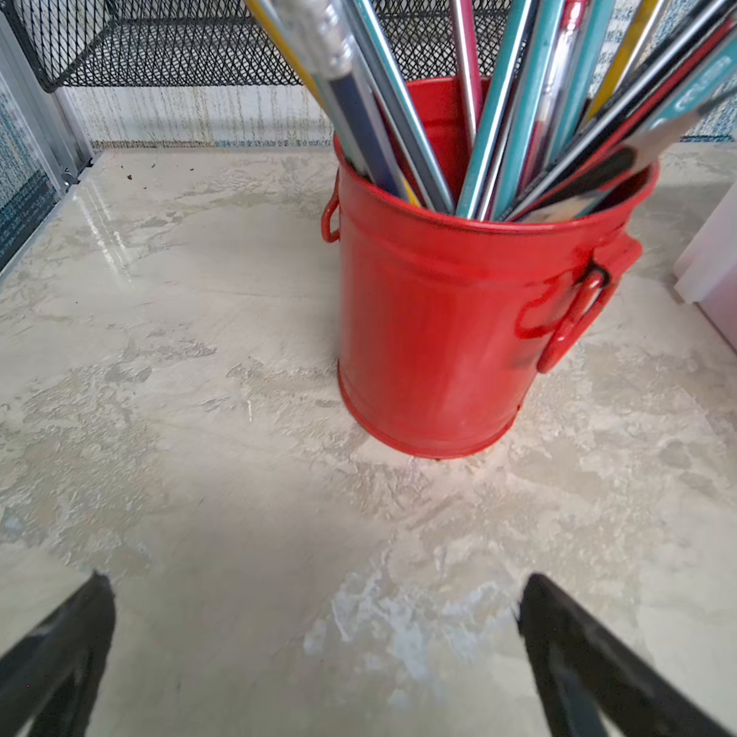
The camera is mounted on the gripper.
**lateral/vertical alignment correction for the red bin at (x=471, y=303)
Answer in a sentence.**
The planar move that aligns the end effector with the red bin is 1.8 inches right and 1.9 inches up.

**Compute the distance along the gripper's forward axis from the finger tips to the red bin. Answer in a sentence.**
The gripper's remaining advance to be level with the red bin is 2.0 inches.

